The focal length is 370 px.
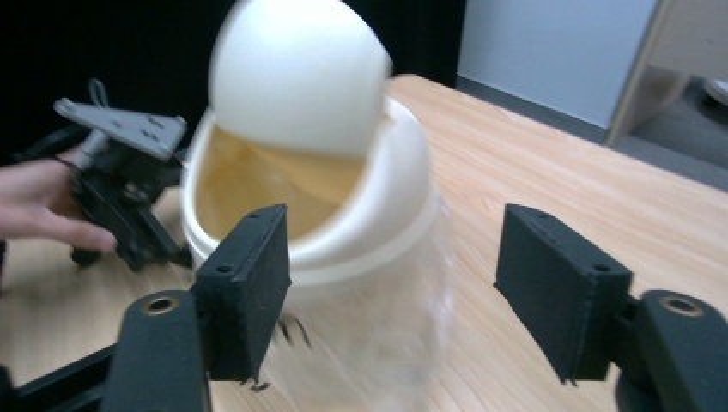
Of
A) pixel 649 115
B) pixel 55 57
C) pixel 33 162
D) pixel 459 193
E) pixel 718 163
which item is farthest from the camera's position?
pixel 649 115

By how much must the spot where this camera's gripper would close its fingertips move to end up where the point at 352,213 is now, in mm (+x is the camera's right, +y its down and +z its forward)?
(-13, -3, 38)

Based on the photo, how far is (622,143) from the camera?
1.467m

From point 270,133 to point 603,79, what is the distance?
5.165 feet

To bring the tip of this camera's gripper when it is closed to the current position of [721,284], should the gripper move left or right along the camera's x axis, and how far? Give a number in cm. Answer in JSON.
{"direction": "right", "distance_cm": 27.4}

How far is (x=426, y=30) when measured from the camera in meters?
1.492

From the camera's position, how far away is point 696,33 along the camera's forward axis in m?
1.112

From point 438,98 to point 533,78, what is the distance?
3.991ft

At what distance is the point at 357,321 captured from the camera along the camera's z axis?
0.177 meters

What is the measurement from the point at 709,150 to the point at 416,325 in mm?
1747

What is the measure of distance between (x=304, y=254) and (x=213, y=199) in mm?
99

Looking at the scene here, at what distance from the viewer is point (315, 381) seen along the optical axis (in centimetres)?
18.8

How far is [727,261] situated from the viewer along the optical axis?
308mm

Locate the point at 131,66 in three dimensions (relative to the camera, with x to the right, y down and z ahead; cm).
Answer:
(-76.8, -46.2, 122.6)

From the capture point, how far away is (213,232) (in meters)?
0.214

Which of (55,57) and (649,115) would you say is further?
(649,115)

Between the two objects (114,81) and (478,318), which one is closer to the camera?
(478,318)

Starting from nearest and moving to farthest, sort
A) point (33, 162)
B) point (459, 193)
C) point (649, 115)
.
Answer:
point (33, 162), point (459, 193), point (649, 115)

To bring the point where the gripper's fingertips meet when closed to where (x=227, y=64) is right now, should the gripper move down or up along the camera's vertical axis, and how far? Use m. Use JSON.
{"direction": "up", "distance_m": 0.066}

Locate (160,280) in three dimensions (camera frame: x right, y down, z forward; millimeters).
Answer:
(-187, 69, 342)

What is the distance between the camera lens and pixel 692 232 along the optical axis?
1.101 ft

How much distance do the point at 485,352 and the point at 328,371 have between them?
133mm

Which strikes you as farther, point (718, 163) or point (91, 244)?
point (718, 163)

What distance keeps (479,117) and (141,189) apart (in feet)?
1.389

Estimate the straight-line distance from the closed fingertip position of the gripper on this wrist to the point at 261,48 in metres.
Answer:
0.089

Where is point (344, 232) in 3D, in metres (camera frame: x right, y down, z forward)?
(-0.008, 0.011, 0.149)

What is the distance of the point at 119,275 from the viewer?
0.355 meters
